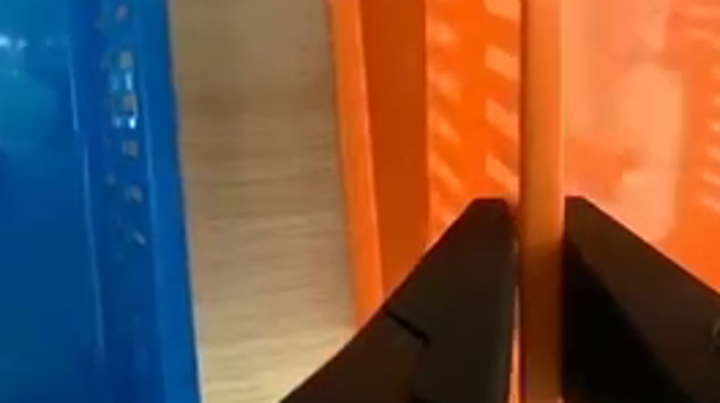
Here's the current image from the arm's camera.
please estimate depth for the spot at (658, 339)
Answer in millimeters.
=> 68 mm
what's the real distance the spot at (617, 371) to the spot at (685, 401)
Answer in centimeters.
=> 1.4 cm
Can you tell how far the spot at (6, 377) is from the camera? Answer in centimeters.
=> 18.9 cm
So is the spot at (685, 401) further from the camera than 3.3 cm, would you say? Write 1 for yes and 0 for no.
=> 1
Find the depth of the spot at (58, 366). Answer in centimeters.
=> 19.0 cm
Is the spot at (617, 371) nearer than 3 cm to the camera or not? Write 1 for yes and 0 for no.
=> 0
